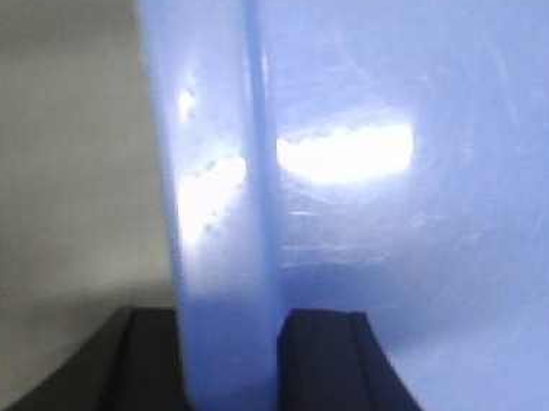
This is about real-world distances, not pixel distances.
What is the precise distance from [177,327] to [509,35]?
3.10 inches

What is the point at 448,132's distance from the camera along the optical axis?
0.131 meters

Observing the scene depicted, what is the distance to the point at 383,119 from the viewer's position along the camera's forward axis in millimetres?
129

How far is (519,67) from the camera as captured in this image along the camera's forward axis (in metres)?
0.131

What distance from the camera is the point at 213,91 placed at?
90 mm

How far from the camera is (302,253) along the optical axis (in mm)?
136

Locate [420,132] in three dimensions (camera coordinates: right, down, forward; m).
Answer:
(0.026, -0.013, 0.131)

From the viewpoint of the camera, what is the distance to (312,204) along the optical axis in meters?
0.133

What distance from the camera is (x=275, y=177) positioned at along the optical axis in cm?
13.4

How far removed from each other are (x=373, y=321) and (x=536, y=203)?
0.123 feet

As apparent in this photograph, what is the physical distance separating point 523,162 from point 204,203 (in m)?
0.069

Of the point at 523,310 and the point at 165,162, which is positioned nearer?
the point at 165,162

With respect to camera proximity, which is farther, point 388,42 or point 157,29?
point 388,42

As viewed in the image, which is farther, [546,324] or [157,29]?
[546,324]

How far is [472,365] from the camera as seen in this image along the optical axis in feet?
0.477

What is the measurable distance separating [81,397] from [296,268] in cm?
6.2

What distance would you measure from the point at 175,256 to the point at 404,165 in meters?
0.055

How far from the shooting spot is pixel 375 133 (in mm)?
130

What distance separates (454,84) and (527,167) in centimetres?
2.1

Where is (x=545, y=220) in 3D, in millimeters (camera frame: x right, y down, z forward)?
(50, 3, 137)

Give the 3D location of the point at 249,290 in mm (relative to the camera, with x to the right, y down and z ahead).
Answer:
(-3, 11, 94)
